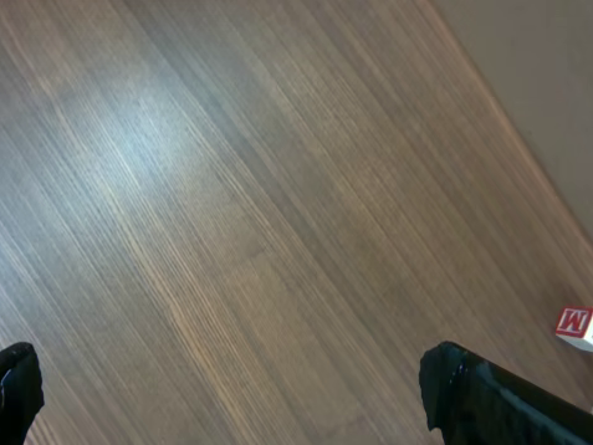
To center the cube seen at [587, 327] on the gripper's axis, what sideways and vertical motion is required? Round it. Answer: right: 12 inches, down: 6 inches
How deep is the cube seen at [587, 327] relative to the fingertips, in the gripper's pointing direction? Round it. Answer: 8 inches
